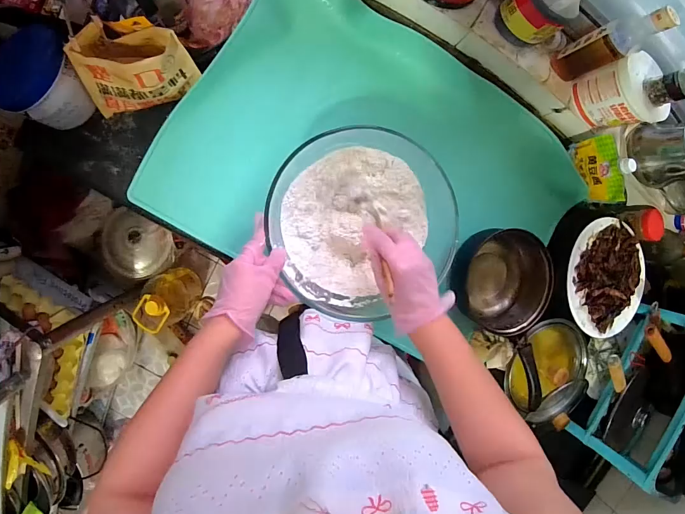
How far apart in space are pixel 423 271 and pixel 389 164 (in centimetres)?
18.7

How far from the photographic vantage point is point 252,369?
1.385 ft

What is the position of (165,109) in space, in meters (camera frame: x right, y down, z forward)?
(-0.286, -0.249, 0.562)

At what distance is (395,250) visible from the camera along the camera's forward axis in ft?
1.521

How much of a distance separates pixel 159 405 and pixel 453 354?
1.094 feet

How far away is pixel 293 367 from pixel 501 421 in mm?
245

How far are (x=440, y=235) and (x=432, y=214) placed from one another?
1.39 inches

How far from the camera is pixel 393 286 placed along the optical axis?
0.449 m

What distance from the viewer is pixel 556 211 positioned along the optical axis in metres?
0.679

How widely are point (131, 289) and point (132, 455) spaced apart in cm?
86.4

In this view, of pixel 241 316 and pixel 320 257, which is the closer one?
pixel 241 316

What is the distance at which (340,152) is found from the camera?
555 mm

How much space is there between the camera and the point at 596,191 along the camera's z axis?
0.566 metres

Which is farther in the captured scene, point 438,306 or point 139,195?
point 139,195

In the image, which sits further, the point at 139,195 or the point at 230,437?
the point at 139,195

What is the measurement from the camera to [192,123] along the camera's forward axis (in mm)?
555

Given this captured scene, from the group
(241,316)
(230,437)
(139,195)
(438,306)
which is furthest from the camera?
(139,195)

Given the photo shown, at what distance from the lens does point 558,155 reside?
0.626 m

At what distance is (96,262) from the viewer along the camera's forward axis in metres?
1.013

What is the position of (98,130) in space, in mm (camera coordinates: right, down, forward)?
(-420, -231, 559)

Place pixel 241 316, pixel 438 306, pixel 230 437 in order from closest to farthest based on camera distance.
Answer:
pixel 230 437
pixel 241 316
pixel 438 306

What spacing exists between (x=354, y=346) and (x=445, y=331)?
0.367 feet

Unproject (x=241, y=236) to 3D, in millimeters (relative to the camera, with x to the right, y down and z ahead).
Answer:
(-154, -33, 586)
